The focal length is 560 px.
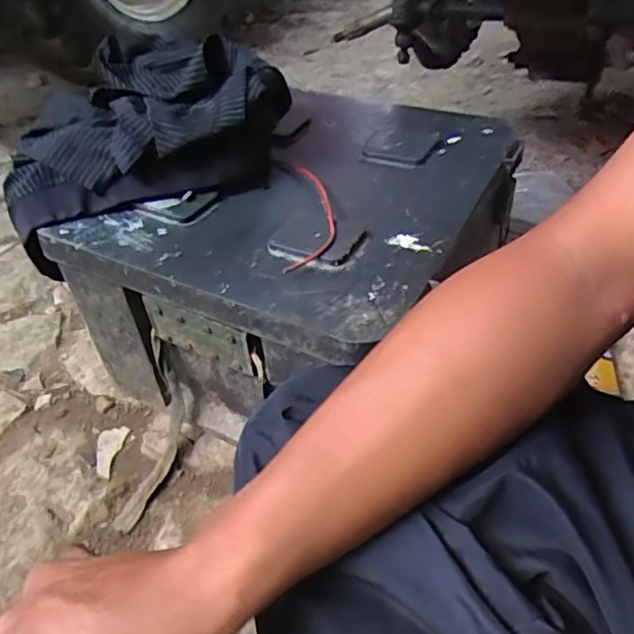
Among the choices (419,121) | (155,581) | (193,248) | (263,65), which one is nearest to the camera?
(155,581)

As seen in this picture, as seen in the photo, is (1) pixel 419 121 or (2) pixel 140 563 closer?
(2) pixel 140 563

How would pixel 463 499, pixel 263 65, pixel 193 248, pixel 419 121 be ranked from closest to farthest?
1. pixel 463 499
2. pixel 193 248
3. pixel 263 65
4. pixel 419 121

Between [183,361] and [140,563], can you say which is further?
[183,361]

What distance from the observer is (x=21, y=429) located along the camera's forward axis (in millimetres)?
616

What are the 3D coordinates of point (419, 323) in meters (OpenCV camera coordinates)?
(0.056, 0.003, 0.307)

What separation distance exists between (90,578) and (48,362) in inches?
20.03

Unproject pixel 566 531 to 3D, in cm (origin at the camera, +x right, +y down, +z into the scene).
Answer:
(12.6, 10.9, 28.6)

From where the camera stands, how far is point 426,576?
0.276 meters

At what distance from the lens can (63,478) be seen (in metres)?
0.570

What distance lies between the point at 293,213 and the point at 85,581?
0.329m

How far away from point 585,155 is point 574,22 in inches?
24.84

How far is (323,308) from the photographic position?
0.411m

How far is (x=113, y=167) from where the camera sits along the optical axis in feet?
1.641

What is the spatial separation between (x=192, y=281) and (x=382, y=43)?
133.7cm

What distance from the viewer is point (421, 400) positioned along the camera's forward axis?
27.7 cm

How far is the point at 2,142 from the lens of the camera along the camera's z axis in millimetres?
1132

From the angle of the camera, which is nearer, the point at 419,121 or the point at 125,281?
the point at 125,281

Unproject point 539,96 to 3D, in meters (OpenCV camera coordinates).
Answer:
(0.499, -0.495, 1.263)

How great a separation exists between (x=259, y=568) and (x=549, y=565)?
0.149 metres

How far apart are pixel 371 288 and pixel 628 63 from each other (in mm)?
1247

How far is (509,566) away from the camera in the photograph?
0.946ft

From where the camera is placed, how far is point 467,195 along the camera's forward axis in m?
0.515
